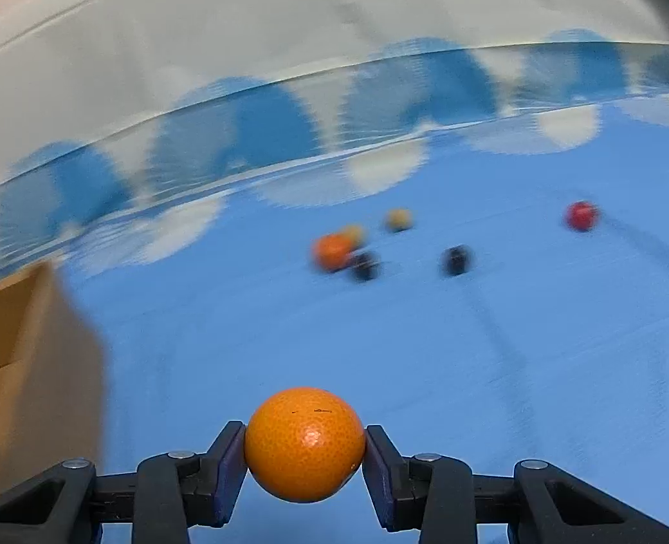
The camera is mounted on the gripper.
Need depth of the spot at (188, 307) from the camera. 530 mm.
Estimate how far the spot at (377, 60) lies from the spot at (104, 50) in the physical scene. 415 mm.
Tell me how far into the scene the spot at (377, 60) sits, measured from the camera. 687 mm.
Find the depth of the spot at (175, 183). 715 mm.
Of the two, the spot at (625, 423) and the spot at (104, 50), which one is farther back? The spot at (104, 50).
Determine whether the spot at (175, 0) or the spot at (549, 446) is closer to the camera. The spot at (549, 446).
